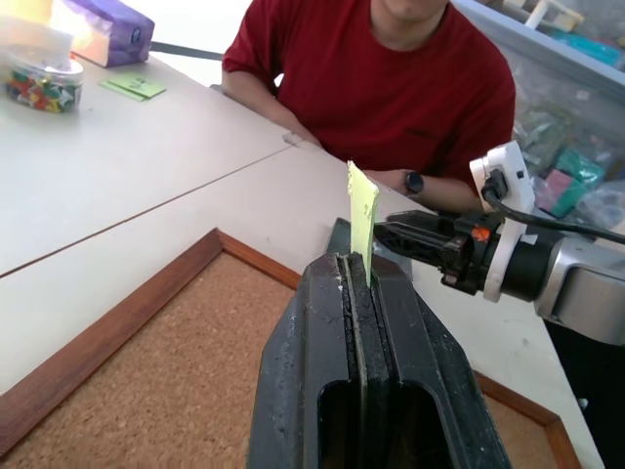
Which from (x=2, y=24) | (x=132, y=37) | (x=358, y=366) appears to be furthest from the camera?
(x=132, y=37)

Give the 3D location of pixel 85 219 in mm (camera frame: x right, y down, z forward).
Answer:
(-159, -12, 265)

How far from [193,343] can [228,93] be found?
0.72 m

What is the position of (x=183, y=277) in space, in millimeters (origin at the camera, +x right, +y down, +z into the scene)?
(-84, 27, 248)

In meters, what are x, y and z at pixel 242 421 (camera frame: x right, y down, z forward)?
(-0.034, 0.091, 0.186)

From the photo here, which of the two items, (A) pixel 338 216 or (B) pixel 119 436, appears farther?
(A) pixel 338 216

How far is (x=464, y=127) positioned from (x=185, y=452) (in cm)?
73.0

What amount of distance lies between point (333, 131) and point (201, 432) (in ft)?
2.15

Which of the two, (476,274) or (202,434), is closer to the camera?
(202,434)

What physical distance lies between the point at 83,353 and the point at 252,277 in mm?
123

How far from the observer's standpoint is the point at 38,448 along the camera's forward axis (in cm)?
14.2

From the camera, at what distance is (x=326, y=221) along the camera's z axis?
43.6cm

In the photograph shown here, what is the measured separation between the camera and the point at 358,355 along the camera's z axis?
2.45 inches

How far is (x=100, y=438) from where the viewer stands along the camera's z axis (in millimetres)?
154

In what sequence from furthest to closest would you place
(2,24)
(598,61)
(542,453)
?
(598,61), (2,24), (542,453)

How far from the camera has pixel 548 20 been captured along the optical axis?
3.859ft

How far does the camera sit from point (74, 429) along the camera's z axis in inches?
6.00

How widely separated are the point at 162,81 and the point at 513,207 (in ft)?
1.74

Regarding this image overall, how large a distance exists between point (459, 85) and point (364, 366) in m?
0.74

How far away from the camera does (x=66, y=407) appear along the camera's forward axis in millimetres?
158

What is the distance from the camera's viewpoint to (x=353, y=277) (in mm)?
79

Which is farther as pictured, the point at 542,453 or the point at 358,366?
the point at 542,453

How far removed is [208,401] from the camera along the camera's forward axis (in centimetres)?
18.7
